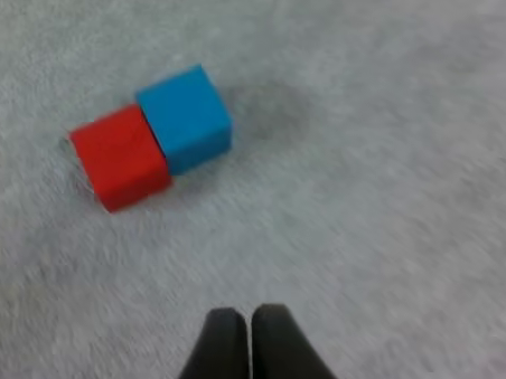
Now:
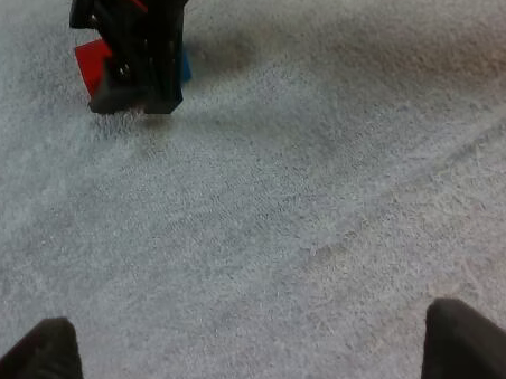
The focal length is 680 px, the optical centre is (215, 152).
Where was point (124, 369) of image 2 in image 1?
out of view
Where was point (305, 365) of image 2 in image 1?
out of view
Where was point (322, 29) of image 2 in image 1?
[407, 73]
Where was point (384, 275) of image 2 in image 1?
out of view
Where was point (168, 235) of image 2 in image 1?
out of view
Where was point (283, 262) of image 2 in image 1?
out of view
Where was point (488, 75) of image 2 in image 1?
out of view
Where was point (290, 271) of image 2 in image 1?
out of view
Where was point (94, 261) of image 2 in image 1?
out of view
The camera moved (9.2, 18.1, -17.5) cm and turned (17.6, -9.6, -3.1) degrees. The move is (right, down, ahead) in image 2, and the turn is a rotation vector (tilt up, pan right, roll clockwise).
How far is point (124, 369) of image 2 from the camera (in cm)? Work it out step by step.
Match in image 1: out of view, so can't triangulate
Estimated depth ≈ 40.8 cm
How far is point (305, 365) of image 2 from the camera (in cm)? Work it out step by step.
Match in image 1: out of view, so can't triangulate
Estimated depth ≈ 39.6 cm
